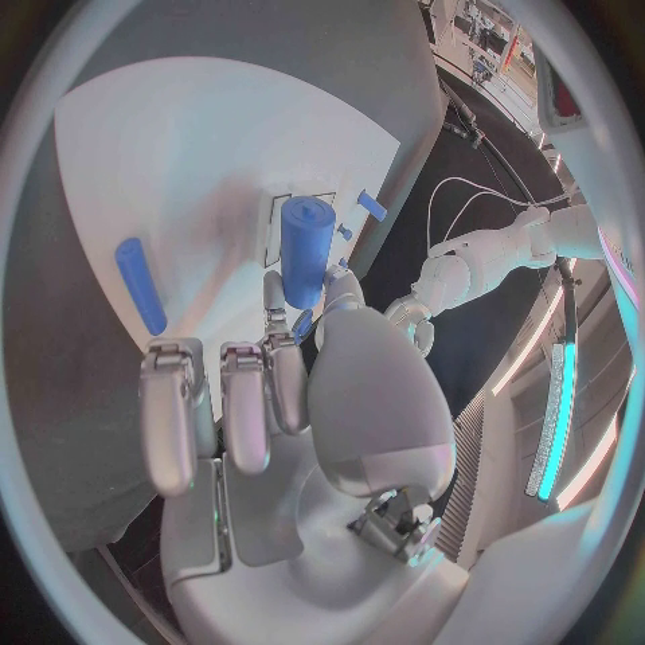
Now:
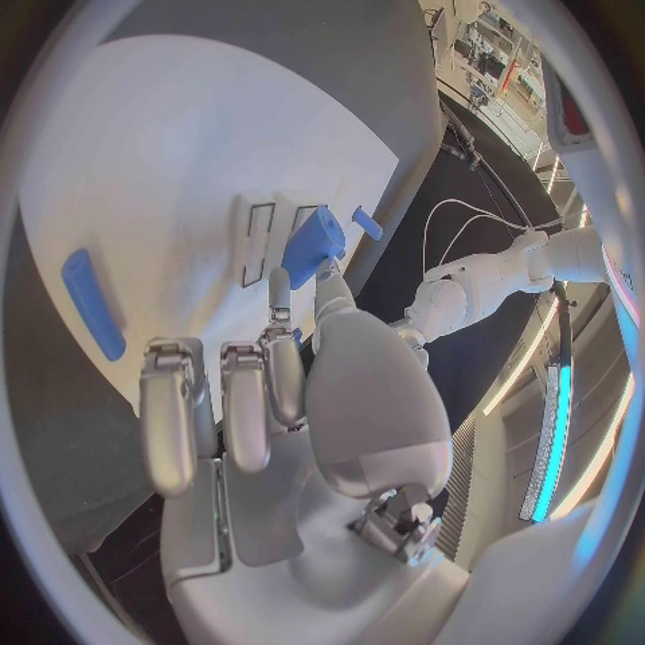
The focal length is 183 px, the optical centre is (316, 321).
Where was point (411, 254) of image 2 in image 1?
[416, 232]
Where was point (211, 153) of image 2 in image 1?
[239, 155]
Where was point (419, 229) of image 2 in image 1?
[424, 206]
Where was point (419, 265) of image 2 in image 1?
[424, 241]
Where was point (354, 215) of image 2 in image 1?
[359, 198]
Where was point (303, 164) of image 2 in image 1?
[312, 157]
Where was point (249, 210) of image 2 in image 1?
[271, 200]
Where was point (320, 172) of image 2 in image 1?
[327, 163]
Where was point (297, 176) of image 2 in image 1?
[308, 168]
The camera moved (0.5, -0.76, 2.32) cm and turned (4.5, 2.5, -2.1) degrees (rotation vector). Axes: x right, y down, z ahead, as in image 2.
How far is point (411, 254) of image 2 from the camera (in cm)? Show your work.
Match in image 1: (416, 232)
Lens distortion: too large to triangulate
Depth ≈ 64.7 cm
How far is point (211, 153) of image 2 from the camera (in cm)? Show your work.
Match in image 1: (239, 155)
Lens distortion: too large to triangulate
Depth ≈ 6.6 cm
